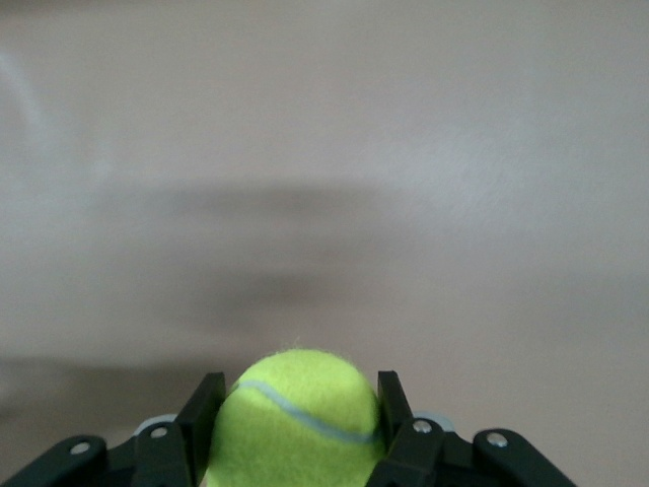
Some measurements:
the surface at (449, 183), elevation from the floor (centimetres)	0
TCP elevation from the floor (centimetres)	24
